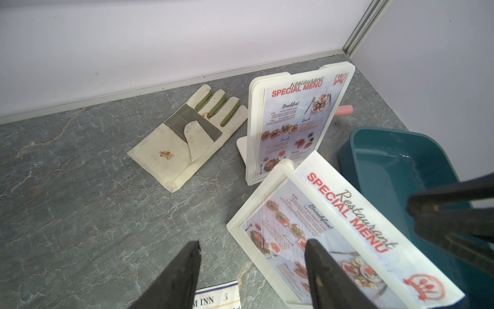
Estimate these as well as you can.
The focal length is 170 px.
| side shift to align with the jutting SPECIAL MENU sheet at (347, 219) (centimeters; use signs: + is right) | 7.9 |
| tool tip to the jutting SPECIAL MENU sheet at (347, 219) along axis (centimeters) | 3.9 |
